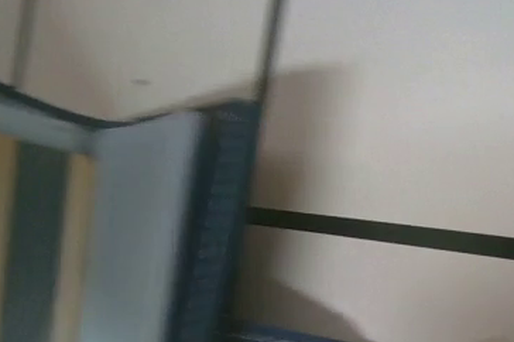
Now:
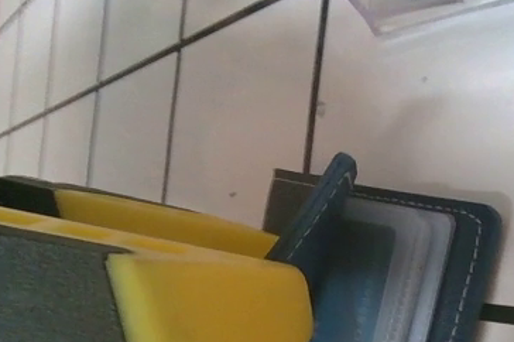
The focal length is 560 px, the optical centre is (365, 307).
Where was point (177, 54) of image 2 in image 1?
out of view
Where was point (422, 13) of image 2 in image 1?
out of view
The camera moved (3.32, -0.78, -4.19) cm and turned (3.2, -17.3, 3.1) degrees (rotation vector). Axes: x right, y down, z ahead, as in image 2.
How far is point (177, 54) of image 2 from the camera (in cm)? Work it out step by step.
Same point in image 1: out of view, so can't triangulate
Depth ≈ 24.6 cm
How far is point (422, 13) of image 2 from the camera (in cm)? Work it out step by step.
Same point in image 1: out of view, so can't triangulate
Depth ≈ 14.1 cm
